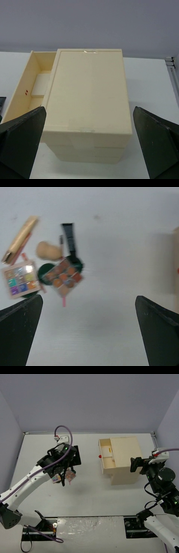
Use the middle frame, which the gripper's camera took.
With respect to the gripper tips, the lateral displacement of the beige sponge seen at [49, 250] is 9.6 centimeters to the left.
The jaws are nearer to one of the dark green compact seen at [46, 269] and the tan flat case seen at [20, 239], namely the dark green compact.
The fingertips lie closer to one of the orange-toned palette seen at [63, 276] and the colourful palette seen at [20, 280]: the orange-toned palette.
Compared with the fingertips, the black tube seen at [69, 238] sits off to the side by 5.5 centimeters to the left.
